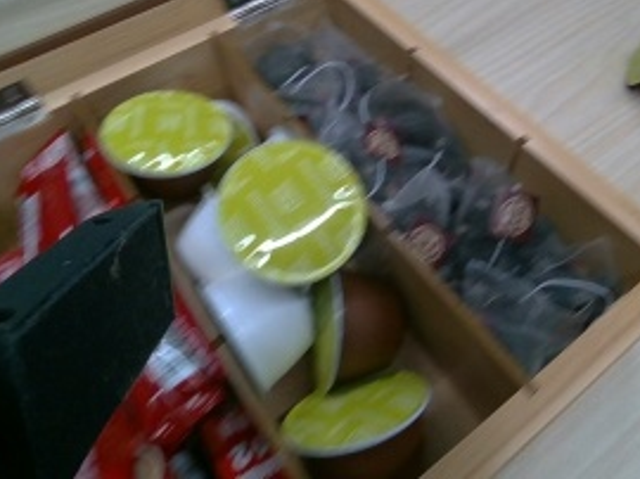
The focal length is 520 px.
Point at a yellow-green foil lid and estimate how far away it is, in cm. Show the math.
Location: (167, 129)
Endpoints: (100, 133), (231, 133)
Size in the image = 231 - 100 = 131 px
Actual size ≈ 5.3 cm
Distance from the camera = focal length * actual size / size in the image = 520 * 5.3 / 131 = 21.0 cm
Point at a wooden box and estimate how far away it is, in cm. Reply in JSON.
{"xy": [167, 43], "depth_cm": 24.6}
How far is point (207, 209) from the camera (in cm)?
21.2
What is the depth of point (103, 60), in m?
0.236
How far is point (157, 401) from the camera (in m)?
0.160
